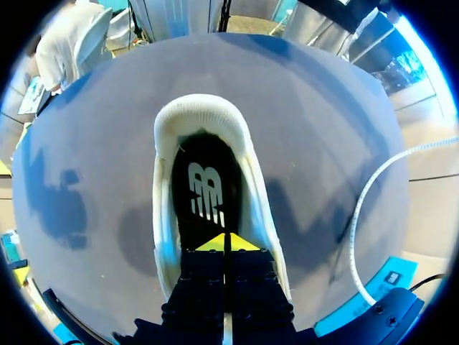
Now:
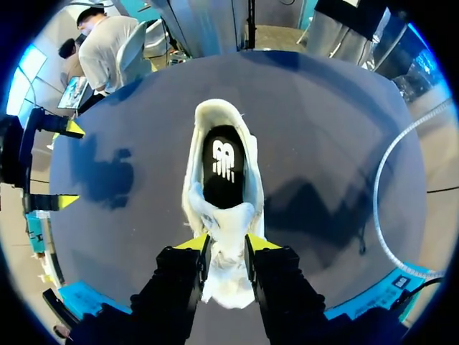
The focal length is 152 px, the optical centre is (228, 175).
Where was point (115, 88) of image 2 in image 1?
[72, 85]
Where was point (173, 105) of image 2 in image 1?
[128, 103]
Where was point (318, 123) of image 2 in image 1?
[318, 127]
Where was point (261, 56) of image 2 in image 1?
[246, 40]
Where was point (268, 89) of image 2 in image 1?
[258, 81]
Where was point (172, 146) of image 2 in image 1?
[128, 165]
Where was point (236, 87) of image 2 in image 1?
[215, 76]
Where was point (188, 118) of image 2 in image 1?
[148, 122]
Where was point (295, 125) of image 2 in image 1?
[294, 130]
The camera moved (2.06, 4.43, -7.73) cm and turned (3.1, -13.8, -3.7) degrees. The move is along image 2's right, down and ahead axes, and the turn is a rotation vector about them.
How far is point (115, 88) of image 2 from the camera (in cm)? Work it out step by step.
Same point in image 1: (72, 85)
Lens distortion: too large to triangulate
Depth: about 59.9 cm
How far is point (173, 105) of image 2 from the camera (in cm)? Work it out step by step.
Same point in image 1: (128, 103)
Lens distortion: too large to triangulate
Depth: about 28.2 cm
